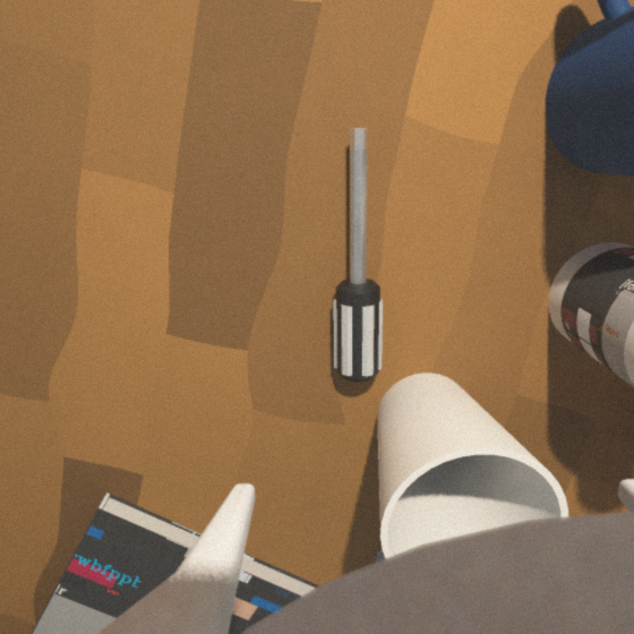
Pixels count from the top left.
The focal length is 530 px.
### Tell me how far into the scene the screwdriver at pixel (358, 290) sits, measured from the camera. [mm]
It's 265 mm away.

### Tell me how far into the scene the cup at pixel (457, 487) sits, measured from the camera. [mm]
It's 289 mm away.

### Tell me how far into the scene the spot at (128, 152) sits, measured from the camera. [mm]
It's 264 mm away.

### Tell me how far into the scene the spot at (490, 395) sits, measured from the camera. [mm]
It's 311 mm away.

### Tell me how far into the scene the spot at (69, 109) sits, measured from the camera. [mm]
It's 257 mm away.

